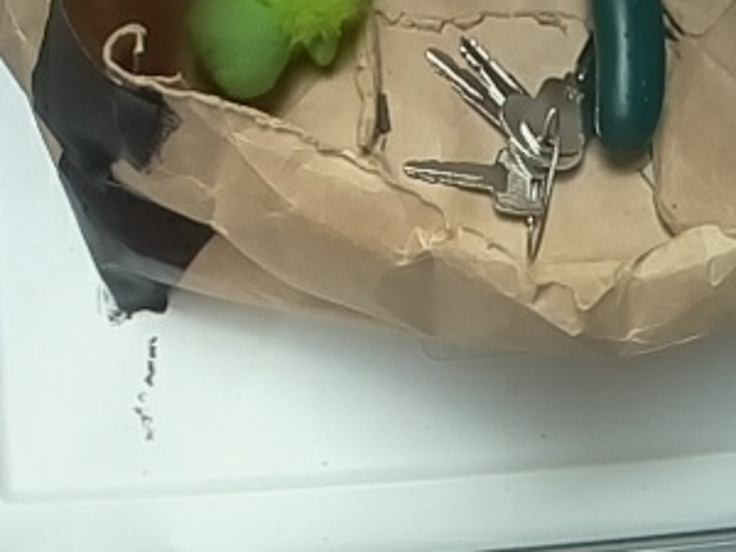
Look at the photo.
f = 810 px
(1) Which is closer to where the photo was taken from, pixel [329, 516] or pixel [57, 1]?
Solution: Pixel [57, 1] is closer.
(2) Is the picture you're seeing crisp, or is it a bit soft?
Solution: It's a bit soft, with fine details slightly blurred.
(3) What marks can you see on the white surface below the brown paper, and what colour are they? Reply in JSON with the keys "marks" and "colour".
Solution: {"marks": "small broken scuffs or smudges in a rough line, plus a few tiny specks", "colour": "black"}
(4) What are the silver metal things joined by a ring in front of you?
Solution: They are a bunch of keys on a key ring.
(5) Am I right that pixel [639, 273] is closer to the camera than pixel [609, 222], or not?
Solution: yep
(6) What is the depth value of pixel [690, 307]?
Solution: Estimated at 16.8 centimeters.
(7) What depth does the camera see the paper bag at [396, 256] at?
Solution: About 16.8 centimeters from the camera.
